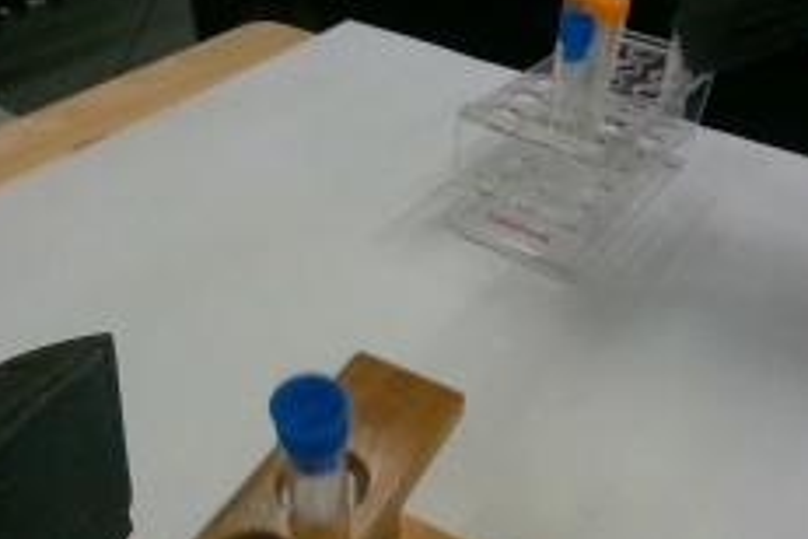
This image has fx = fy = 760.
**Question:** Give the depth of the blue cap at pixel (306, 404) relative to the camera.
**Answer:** 6 in

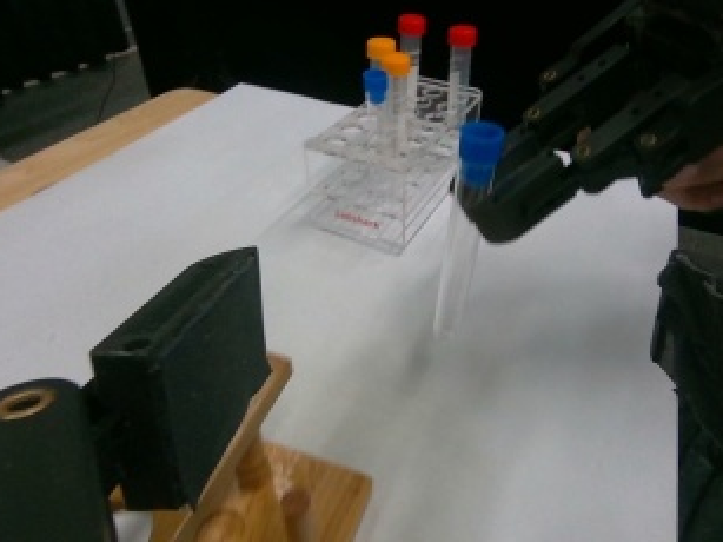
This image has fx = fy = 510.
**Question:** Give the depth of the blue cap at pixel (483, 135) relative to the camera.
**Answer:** 7 in

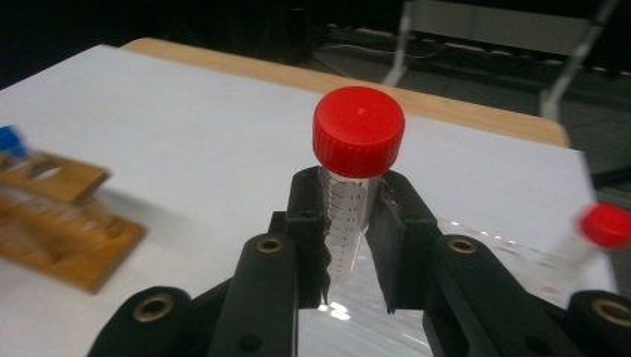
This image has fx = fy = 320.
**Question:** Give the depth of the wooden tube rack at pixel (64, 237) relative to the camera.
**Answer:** 11 in

